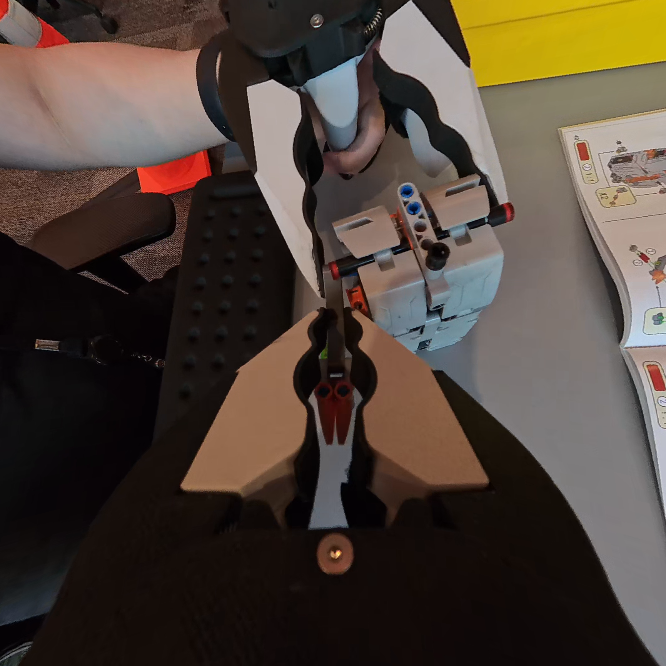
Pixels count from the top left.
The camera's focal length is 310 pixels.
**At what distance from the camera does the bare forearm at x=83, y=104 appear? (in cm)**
26.5 cm from the camera.

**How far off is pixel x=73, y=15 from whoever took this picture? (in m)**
1.724 m from the camera.

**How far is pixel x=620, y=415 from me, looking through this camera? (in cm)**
18.9 cm from the camera.

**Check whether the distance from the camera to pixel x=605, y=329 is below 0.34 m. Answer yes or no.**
yes

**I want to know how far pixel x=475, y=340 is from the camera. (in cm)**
Around 22.0 cm.

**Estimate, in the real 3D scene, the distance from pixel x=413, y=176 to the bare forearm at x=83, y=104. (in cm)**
It comes to 28.0 cm.

